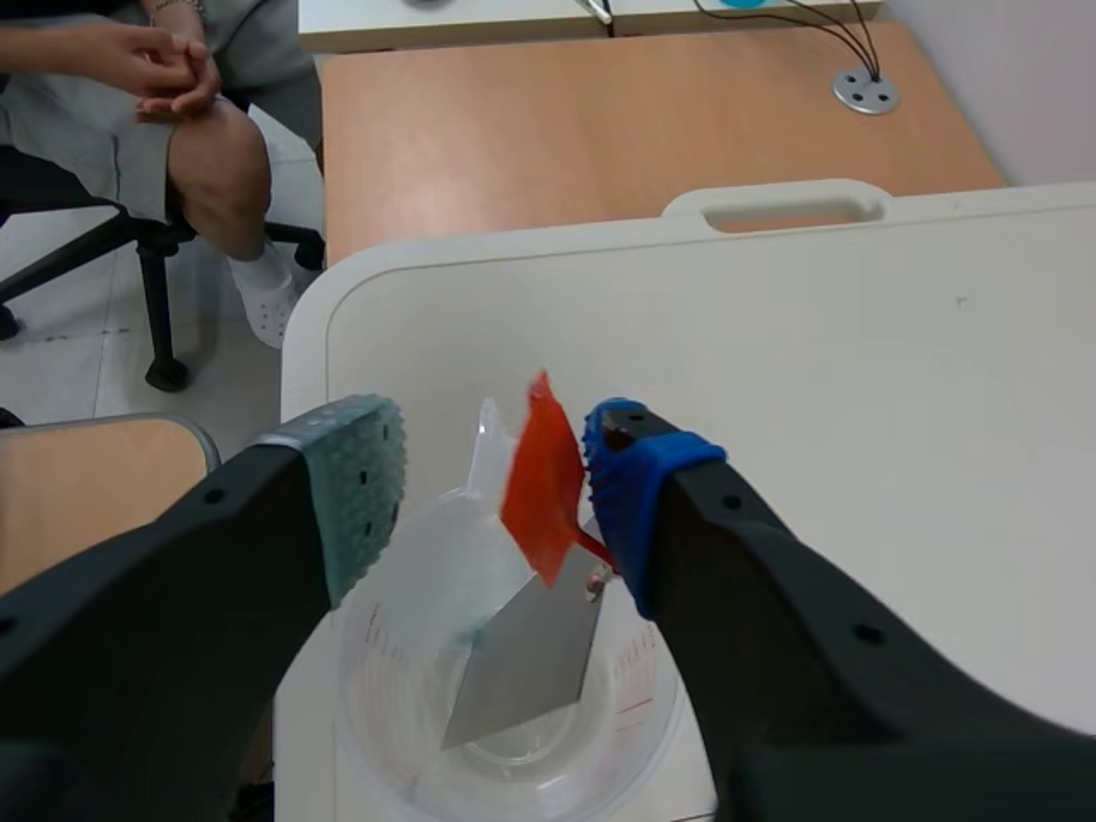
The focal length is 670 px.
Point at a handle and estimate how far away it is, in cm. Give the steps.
Position in the image: (858, 201)
Opposite edges: (668, 207), (890, 199)
Span in the image = √((890 − 668)² + (207 − 199)²) = 222 px
Physical span ≈ 12.4 cm
Depth = focal length × physical span / span in the image = 670 × 12.4 / 222 = 37.4 cm
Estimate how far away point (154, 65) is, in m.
0.741
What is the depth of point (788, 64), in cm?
75.4
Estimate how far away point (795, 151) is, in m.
0.691
